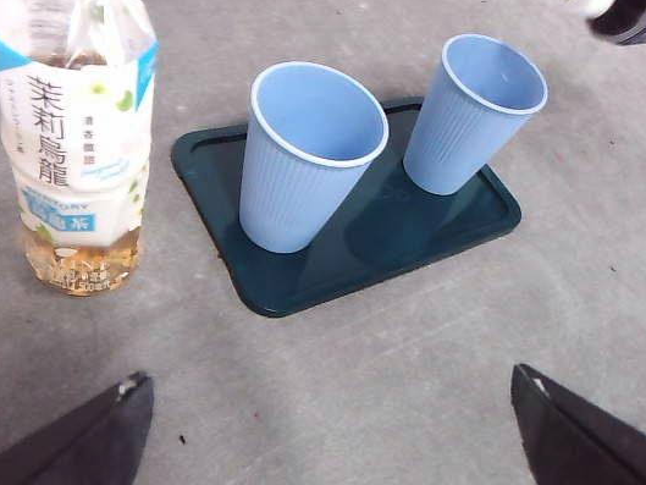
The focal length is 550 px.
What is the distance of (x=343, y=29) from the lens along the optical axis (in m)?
0.574

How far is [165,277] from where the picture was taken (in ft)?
1.173

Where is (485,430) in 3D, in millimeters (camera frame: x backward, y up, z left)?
(-364, -125, -107)

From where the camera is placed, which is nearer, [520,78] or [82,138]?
[82,138]

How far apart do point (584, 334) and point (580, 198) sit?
0.157 metres

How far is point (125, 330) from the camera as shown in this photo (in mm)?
331

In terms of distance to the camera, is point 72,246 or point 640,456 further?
point 72,246

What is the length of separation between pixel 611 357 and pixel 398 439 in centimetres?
20.4

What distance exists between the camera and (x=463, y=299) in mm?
421

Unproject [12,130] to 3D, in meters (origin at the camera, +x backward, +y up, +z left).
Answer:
(-0.237, 0.047, 0.130)

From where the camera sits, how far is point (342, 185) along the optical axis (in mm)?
325

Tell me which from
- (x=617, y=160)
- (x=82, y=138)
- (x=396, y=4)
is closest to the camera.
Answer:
(x=82, y=138)

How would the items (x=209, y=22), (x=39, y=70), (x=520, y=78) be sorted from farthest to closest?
(x=209, y=22)
(x=520, y=78)
(x=39, y=70)

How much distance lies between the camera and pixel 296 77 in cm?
34.8

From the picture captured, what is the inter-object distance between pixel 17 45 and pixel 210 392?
204 mm

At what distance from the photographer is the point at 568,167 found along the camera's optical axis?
0.558 meters

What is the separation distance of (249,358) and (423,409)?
0.386 feet

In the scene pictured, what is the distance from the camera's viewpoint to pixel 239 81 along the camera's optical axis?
1.586 feet

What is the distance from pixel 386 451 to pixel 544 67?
51.2cm

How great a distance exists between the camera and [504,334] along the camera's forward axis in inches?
16.30

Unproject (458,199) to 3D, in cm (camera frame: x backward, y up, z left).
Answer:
(-47.8, 3.7, -11.7)

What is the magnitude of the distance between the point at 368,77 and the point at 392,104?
1.70 inches

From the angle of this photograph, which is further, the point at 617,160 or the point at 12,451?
the point at 617,160
